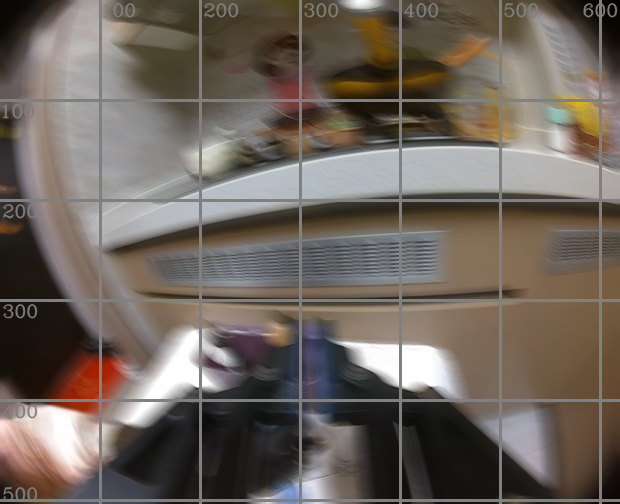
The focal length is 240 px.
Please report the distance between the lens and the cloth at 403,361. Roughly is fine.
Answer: about 352mm
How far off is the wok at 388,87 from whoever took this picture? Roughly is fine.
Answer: about 320mm
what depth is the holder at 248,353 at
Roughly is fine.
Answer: about 376mm
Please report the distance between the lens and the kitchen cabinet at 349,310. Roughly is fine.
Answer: about 382mm
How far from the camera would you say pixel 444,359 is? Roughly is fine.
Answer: about 338mm
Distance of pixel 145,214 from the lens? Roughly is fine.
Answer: about 365mm
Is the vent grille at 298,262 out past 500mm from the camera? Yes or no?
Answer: no
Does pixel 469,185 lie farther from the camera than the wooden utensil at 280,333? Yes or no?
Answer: no
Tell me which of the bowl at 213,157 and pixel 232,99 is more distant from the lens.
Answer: pixel 232,99
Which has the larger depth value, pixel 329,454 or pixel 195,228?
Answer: pixel 195,228
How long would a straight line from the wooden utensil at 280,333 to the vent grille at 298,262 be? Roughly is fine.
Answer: about 109mm
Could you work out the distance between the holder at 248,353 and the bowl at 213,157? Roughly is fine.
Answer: about 354mm
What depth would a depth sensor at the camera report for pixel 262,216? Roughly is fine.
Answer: about 336mm
